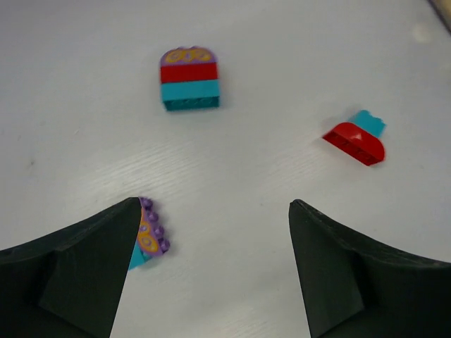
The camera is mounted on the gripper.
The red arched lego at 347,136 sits 0.290 metres from the camera.
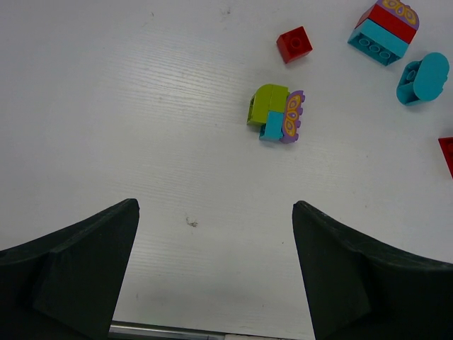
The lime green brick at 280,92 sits 0.325 metres from the camera.
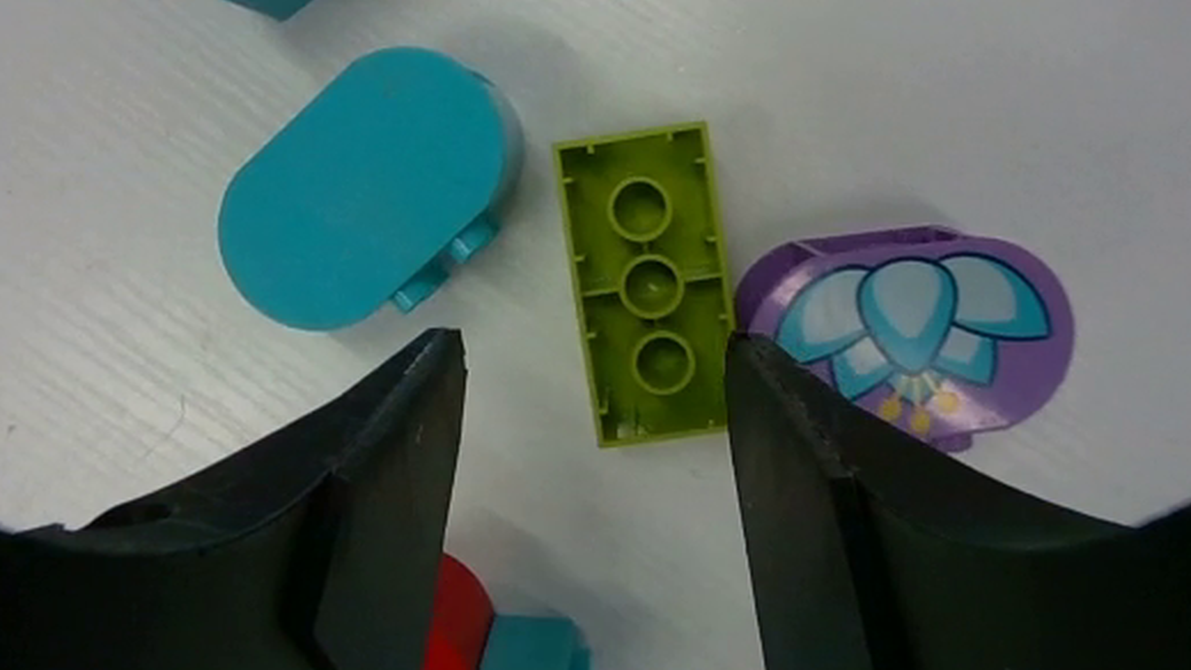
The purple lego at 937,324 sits 0.172 metres from the camera.
